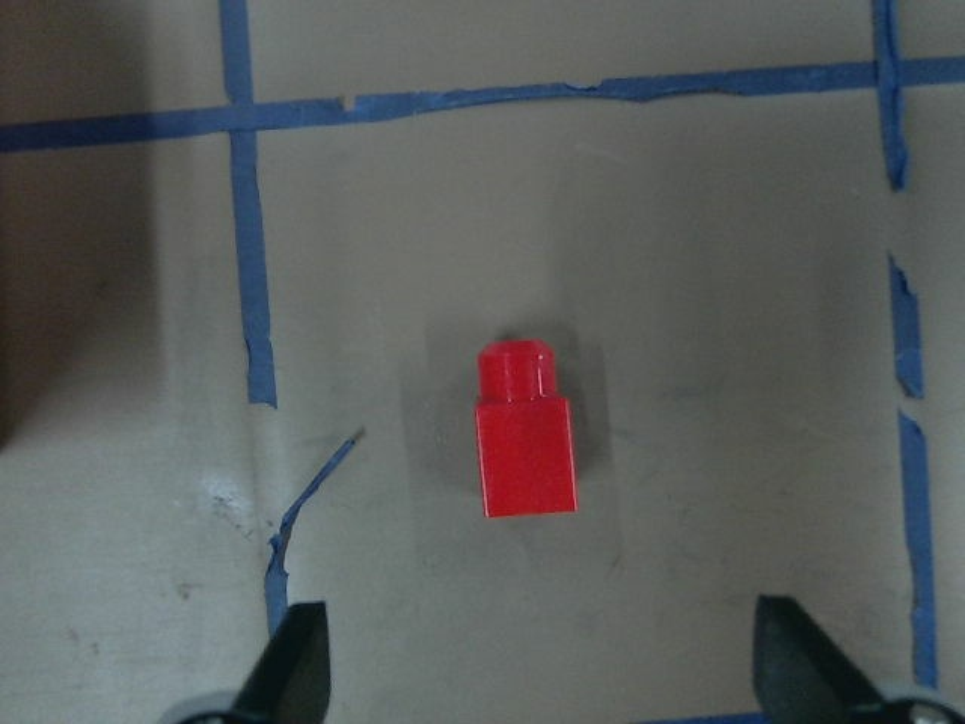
**How big is the gap between the gripper tips and the red block? Report lengths in cm.**
7.7

